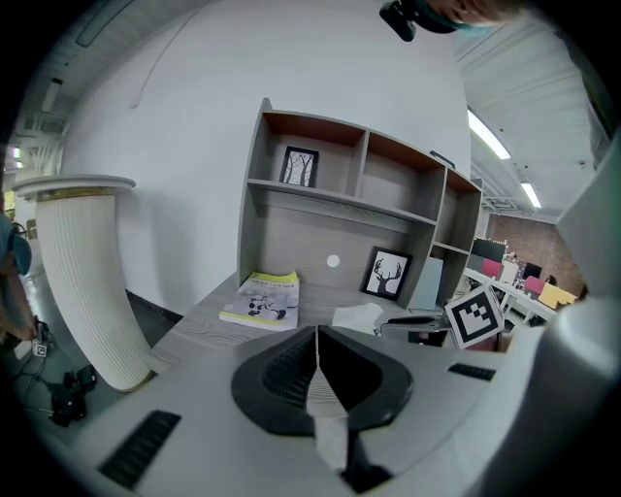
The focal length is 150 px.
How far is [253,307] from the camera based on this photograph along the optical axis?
1.153 feet

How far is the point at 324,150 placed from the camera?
1.516ft

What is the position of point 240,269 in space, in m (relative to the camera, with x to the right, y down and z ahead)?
(-0.225, 0.057, 0.424)

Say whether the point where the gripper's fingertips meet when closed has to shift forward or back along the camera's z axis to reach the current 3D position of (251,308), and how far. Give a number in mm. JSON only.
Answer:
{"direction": "forward", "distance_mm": 236}

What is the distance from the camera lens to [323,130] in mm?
383

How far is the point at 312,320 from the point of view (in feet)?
1.220

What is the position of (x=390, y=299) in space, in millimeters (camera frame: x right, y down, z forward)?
(323, 202, 554)

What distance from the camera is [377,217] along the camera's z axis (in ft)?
1.691

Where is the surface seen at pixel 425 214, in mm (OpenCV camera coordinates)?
(419, -138, 460)

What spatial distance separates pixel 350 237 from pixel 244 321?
44.2cm

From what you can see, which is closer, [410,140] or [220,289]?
[220,289]

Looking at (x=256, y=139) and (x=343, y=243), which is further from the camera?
(x=343, y=243)

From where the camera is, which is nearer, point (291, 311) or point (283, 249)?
point (291, 311)

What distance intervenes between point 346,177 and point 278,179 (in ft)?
0.796

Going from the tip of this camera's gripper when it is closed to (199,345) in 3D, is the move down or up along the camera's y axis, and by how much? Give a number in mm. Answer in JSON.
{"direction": "down", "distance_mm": 130}

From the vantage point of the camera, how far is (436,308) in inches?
20.35

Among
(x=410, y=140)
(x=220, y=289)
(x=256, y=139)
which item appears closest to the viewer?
(x=256, y=139)

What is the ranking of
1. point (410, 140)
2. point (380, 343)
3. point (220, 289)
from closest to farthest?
point (380, 343) < point (220, 289) < point (410, 140)

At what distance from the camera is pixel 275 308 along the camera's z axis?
0.368 meters

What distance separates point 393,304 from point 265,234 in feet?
1.867

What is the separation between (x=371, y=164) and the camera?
1.564ft

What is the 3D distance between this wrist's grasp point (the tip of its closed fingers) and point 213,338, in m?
0.279

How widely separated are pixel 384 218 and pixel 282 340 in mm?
553

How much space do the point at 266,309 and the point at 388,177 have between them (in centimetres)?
61.1

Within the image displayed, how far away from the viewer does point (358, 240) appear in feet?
1.792

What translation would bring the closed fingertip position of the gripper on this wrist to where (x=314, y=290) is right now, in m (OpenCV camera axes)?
(-0.001, 0.095, 0.425)

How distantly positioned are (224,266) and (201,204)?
0.271m
